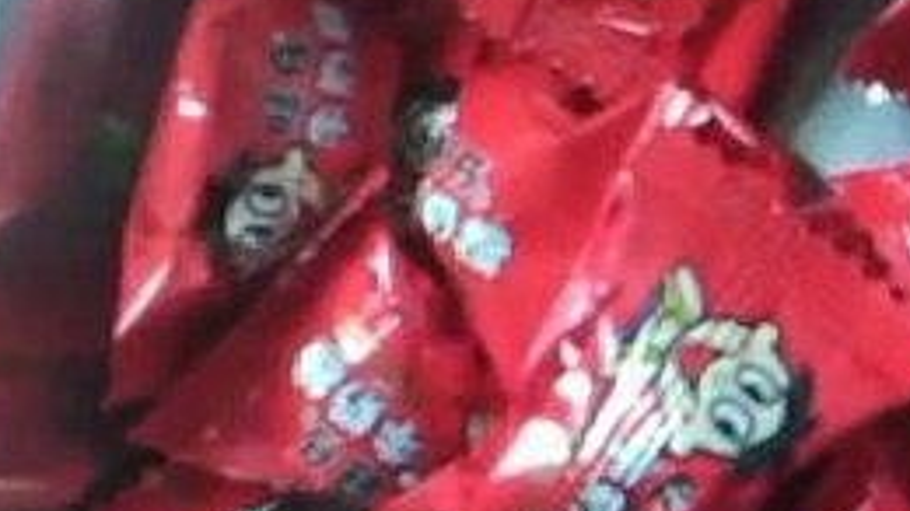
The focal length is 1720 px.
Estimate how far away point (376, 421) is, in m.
0.151
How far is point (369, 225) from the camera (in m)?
0.154
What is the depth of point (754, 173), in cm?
14.6
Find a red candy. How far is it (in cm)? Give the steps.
Location: (288, 61)
Opposite edges: (159, 125), (350, 183)
Apparent size = √((350 − 159)² + (183 − 125)²) = 200 px
Actual size ≈ 1.7 cm
Depth = focal length × actual size / apparent size = 1720 × 1.7 / 200 = 14.6 cm
